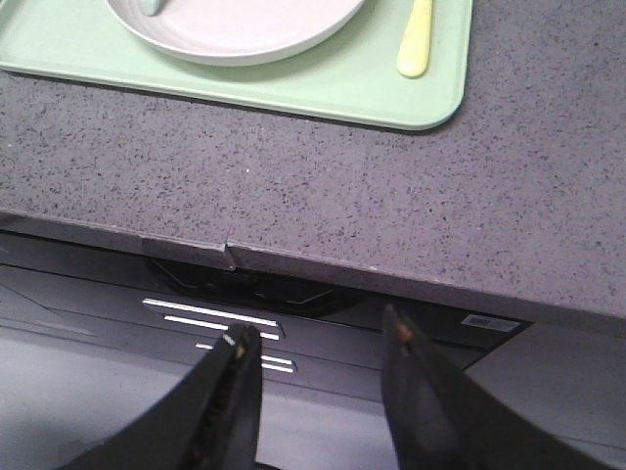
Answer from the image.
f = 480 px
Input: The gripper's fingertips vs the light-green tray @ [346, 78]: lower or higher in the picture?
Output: Lower
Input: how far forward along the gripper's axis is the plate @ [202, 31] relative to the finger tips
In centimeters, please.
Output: 32.0 cm
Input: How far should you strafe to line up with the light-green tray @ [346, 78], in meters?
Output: Right 0.023 m
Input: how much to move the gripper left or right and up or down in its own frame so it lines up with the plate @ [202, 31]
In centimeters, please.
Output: Left 9.1 cm, up 7.8 cm
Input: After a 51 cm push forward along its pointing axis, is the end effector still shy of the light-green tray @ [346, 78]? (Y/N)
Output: N
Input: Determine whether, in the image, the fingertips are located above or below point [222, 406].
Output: Above
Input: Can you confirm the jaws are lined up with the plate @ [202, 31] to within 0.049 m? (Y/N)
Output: N
